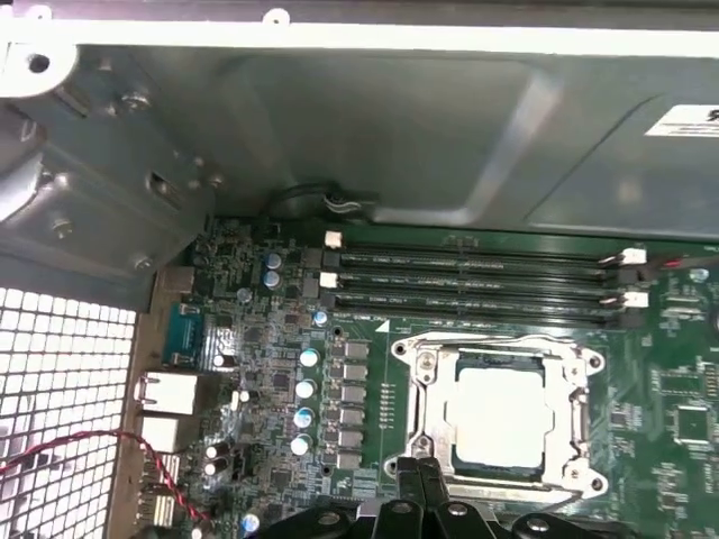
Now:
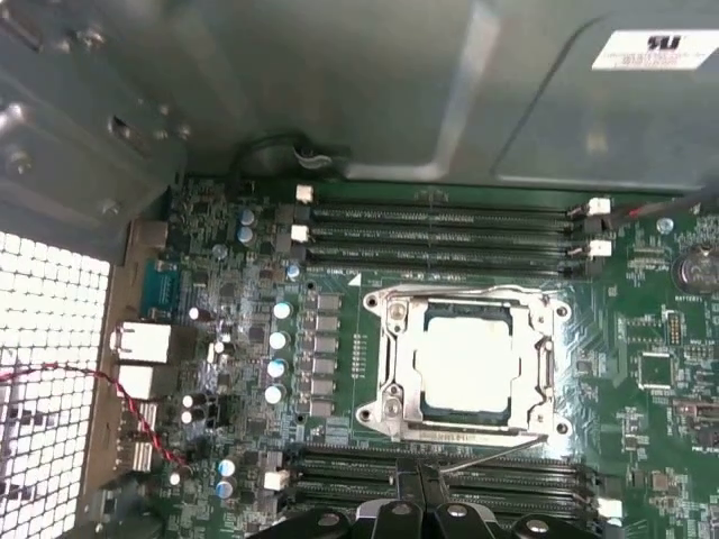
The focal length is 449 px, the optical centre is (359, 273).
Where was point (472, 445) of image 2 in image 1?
[504, 500]
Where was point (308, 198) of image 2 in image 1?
[337, 244]
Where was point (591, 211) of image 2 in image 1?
[625, 261]
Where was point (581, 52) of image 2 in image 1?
[638, 121]
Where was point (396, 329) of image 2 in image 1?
[425, 379]
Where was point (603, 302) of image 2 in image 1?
[637, 352]
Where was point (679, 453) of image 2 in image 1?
[717, 512]
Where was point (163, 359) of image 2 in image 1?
[188, 411]
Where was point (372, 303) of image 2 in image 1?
[400, 351]
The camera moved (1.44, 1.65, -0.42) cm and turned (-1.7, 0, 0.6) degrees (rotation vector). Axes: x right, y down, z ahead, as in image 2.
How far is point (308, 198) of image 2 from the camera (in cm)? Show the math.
Same point in image 1: (337, 244)
Lens distortion: small
Corrected for the turn = (337, 244) rotated by (1.7, 0, -0.6) degrees = (337, 231)
Disparity in y = 231 - 198 = 33 px
Pixels from centre = 231 - 273 = -42 px
Depth = (focal length · move down - pixels from centre · move ahead) / disparity = (449 · 1.65 - (-42) · (-0.42)) / 33 = (740.85 - 17.64) / 33 = 723.21 / 33 = 21.9 cm
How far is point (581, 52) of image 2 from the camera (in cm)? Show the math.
Same point in image 1: (638, 121)
Lens distortion: small
Corrected for the turn = (638, 121) rotated by (1.7, 0, -0.6) degrees = (639, 103)
Disparity in x = 639 - 581 = 58 px
Pixels from centre = 639 - 359 = 280 px
Depth = (focal length · move right - pixels from centre · move ahead) / disparity = (449 · 1.44 - 280 · (-0.42)) / 58 = (646.56 - (-117.6)) / 58 = 764.16 / 58 = 13.2 cm
